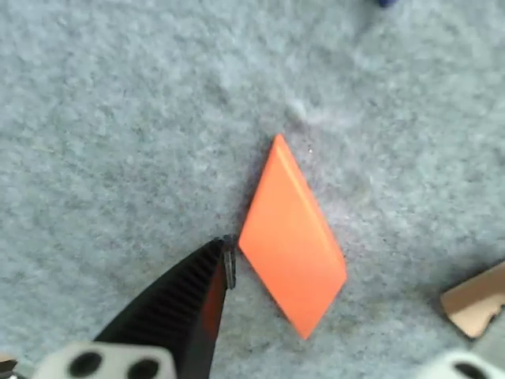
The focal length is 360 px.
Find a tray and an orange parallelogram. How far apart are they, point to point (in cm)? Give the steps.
Tray: pixel (475, 300), depth ≈ 10.8 cm
Orange parallelogram: pixel (292, 241), depth ≈ 10.2 cm
Gap in the image plane ≈ 5.9 cm
Depth gap = 10.8 - 10.2 = 0.6 cm
Straight-line distance = sqrt(gap in the image plane^2 + depth gap^2) = sqrt(5.9^2 + 0.6^2) = 5.9 cm
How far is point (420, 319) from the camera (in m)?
0.13
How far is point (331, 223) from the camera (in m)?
0.11
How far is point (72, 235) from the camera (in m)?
0.12
